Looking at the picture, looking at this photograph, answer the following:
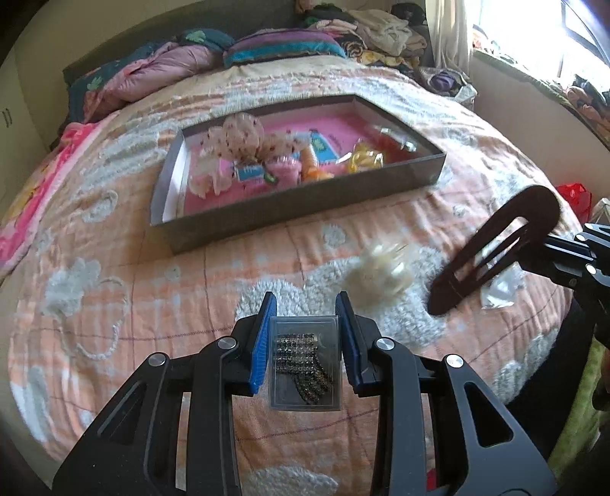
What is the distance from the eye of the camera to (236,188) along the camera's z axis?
0.798ft

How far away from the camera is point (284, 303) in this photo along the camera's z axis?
0.167 meters

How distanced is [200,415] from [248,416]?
101mm

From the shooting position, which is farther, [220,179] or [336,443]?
[220,179]

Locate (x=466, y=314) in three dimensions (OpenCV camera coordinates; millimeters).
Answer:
(132, 58, 151)

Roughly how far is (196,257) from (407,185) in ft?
0.712

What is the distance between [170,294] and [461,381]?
199 mm

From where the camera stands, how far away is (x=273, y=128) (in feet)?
1.087

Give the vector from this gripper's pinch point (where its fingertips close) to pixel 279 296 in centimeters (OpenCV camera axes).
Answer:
(-1.8, 0.5, 3.9)

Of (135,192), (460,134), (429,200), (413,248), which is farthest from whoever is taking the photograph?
(460,134)

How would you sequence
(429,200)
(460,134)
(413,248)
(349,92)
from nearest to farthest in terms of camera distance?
(413,248), (429,200), (460,134), (349,92)

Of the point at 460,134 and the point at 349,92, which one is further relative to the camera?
the point at 349,92

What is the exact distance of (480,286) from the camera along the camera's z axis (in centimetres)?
15.6

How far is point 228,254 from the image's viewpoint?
190 mm

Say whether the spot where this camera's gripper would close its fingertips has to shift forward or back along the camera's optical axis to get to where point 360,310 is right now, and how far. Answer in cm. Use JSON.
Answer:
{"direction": "forward", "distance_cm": 3.3}

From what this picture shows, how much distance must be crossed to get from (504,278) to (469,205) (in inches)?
3.90

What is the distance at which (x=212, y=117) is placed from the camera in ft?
1.303

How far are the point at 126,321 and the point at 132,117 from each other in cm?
72.2

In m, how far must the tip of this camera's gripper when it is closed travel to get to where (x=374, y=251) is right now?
0.075

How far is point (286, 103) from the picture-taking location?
33.0 centimetres

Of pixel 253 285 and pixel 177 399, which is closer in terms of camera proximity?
pixel 177 399

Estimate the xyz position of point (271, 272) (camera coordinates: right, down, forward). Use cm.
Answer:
(-2.5, 2.3, 18.1)

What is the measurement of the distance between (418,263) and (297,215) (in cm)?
11.4

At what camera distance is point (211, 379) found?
0.059 m

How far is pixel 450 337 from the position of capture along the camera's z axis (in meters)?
0.142

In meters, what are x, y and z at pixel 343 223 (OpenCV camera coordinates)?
(0.035, -0.018, 0.208)

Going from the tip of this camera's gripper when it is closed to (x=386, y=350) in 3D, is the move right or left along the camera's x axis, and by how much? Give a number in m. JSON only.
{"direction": "right", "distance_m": 0.029}
